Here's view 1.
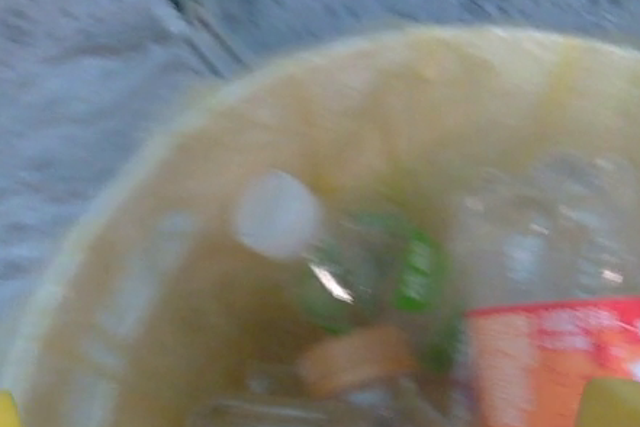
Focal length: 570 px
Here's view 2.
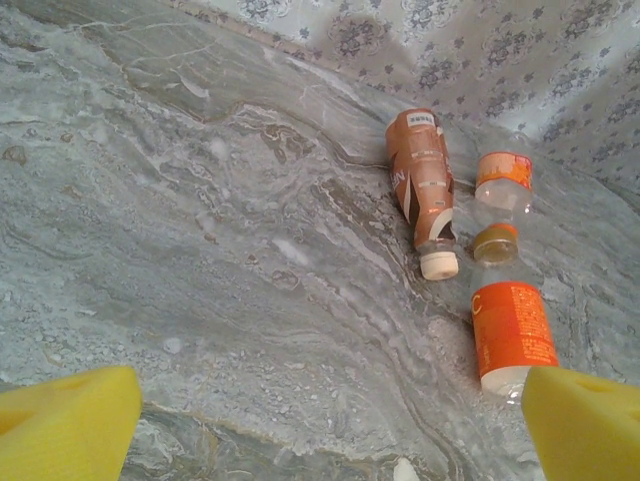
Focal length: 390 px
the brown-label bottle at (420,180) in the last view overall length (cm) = 16.7
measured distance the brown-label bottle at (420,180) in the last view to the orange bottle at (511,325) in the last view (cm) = 14.6
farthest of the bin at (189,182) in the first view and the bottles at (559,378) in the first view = bin
